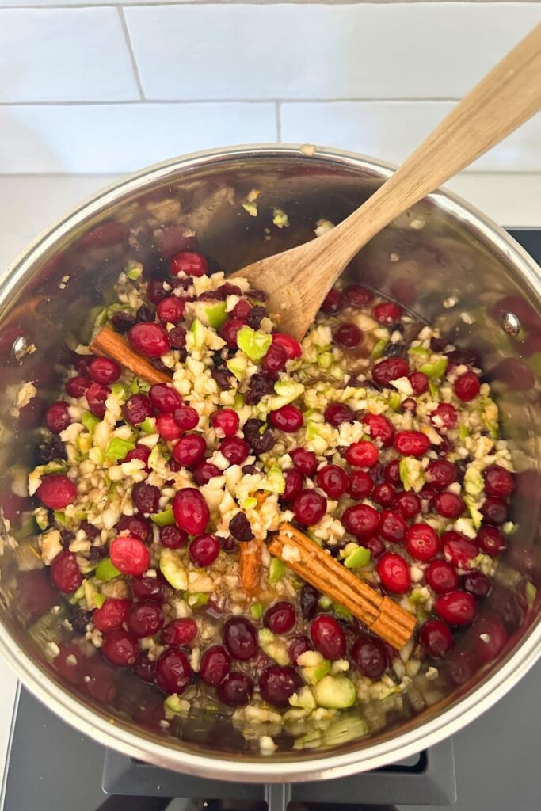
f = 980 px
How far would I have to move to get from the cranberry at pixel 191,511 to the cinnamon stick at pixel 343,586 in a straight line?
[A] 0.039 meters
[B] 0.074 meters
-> [B] 0.074 meters
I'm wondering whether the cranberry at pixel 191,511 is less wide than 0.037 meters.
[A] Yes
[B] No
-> [A] Yes
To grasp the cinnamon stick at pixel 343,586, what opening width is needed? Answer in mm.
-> 14 millimeters
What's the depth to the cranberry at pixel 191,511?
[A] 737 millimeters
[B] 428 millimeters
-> [B] 428 millimeters
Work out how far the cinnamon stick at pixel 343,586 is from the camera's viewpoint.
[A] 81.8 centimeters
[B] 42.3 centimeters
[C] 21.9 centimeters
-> [B] 42.3 centimeters
